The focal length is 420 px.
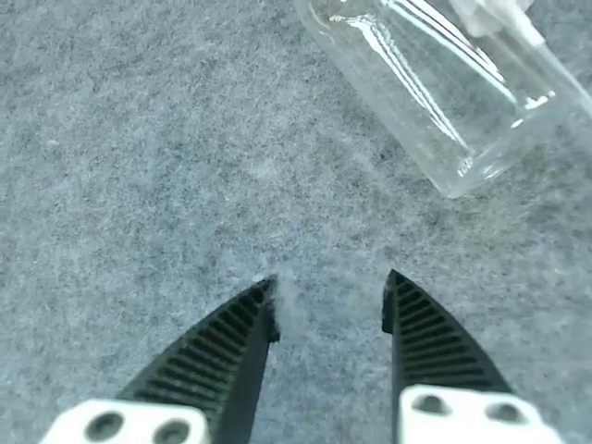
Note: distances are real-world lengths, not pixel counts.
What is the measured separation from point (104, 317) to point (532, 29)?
0.200 m

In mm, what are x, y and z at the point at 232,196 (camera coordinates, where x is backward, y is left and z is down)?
(-170, 25, -10)

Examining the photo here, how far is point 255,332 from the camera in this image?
4.37 inches

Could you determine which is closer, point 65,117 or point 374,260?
point 374,260

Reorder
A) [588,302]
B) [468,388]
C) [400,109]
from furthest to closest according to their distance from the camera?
[400,109] > [588,302] > [468,388]

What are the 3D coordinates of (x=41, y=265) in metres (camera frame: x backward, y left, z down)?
(-0.200, 0.121, 0.022)

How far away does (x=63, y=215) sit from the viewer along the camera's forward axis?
0.200 metres

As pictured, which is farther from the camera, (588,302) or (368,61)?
(368,61)

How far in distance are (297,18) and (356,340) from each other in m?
0.128

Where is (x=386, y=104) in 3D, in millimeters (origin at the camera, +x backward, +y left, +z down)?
(-155, -34, -43)

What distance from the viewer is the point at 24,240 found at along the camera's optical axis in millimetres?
207

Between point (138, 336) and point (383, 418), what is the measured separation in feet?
0.336

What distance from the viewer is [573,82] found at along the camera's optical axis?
5.35 inches

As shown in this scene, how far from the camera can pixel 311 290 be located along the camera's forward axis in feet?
0.503

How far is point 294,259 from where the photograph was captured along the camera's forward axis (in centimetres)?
15.7

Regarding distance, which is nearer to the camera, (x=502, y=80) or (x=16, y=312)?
(x=502, y=80)

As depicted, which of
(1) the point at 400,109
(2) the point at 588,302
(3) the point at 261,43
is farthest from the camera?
(3) the point at 261,43

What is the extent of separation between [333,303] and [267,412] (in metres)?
0.046

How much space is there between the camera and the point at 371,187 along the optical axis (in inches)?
6.00

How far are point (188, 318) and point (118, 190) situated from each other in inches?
2.70

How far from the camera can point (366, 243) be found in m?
0.150

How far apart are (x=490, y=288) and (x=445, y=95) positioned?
68 millimetres

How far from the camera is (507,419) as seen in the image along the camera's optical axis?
3.00 inches
